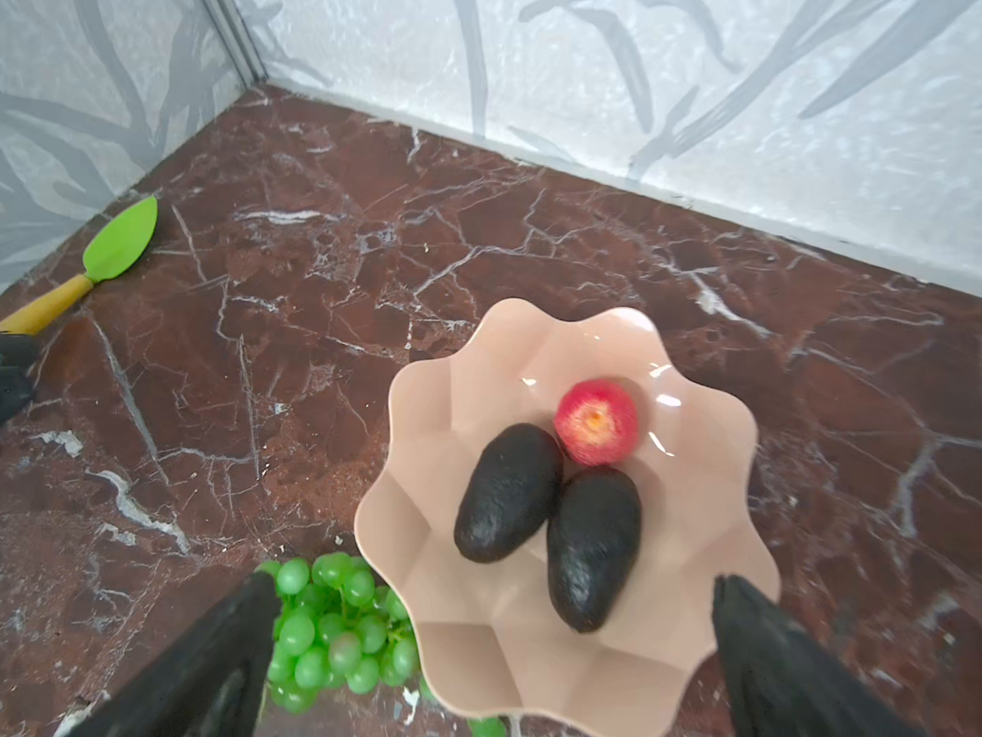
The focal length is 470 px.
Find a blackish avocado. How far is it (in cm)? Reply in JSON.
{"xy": [509, 492], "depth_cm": 29.5}
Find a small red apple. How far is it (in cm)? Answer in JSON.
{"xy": [596, 423], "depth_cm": 31.0}
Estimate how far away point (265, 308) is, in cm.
46.5
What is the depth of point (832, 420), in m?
0.362
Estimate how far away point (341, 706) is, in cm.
29.4
